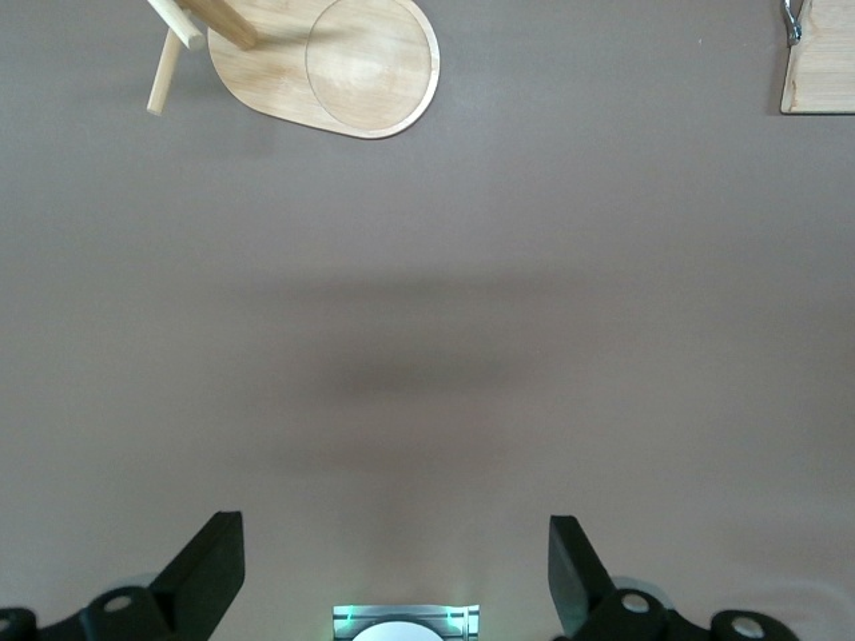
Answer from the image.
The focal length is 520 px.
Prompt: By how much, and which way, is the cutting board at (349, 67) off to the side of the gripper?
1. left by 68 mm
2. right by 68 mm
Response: 1

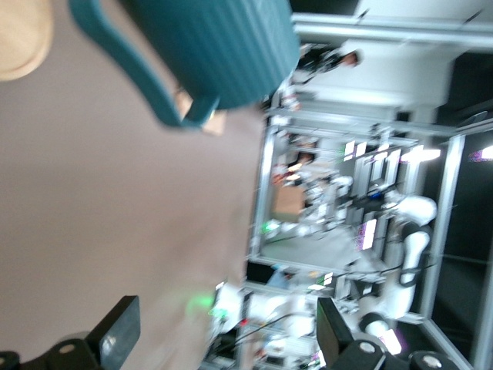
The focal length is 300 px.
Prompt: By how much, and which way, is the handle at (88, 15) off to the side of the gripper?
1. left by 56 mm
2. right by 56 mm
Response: 1

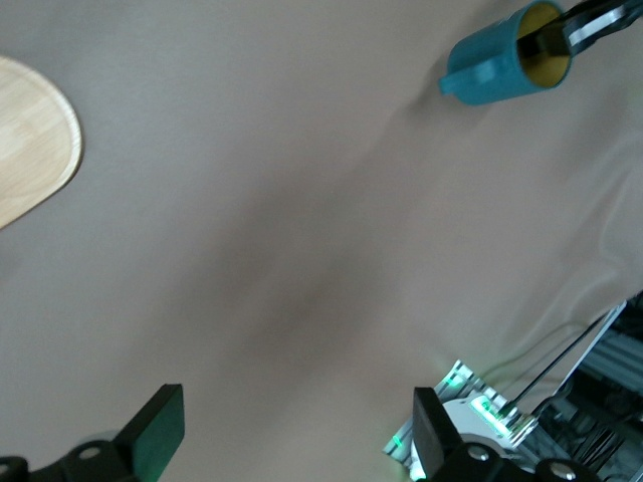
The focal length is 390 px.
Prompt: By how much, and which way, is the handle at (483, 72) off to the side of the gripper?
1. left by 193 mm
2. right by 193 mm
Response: 2

